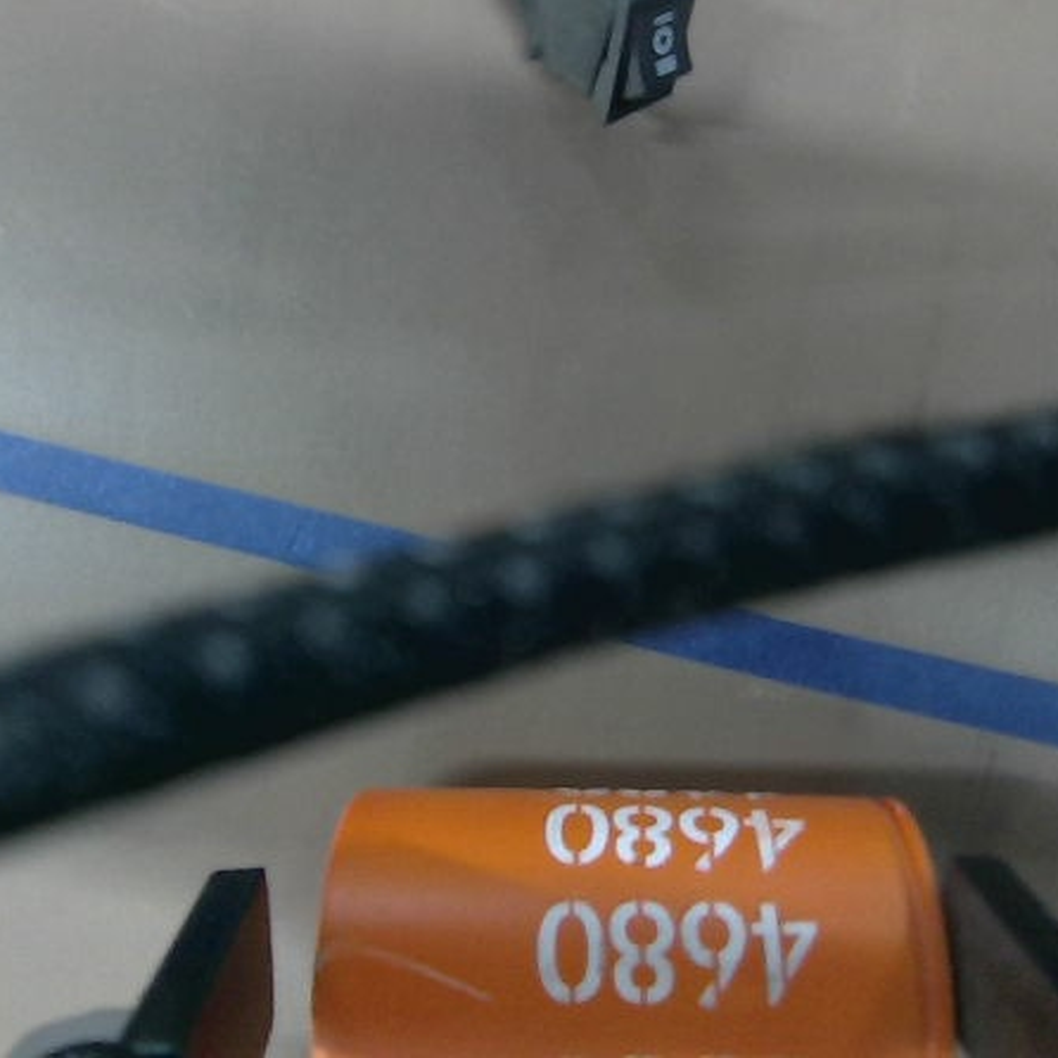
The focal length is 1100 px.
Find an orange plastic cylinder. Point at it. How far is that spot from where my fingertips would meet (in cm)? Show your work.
Where the fingertips would meet: pixel (597, 887), depth ≈ 16.0 cm
Orange plastic cylinder: pixel (501, 921), depth ≈ 13.9 cm
Ahead = object depth − fingertip depth = 13.9 − 16.0 = -2.1 cm
Right of the fingertips ≈ -1.4 cm
Down from the fingertips ≈ -0.3 cm
Total distance = √(ahead² + right² + down²) = √((-2.1)² + (-1.4)² + (-0.3)²) = 2.5 cm
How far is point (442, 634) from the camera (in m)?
0.185
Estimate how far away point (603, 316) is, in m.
0.182
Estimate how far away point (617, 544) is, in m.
0.182
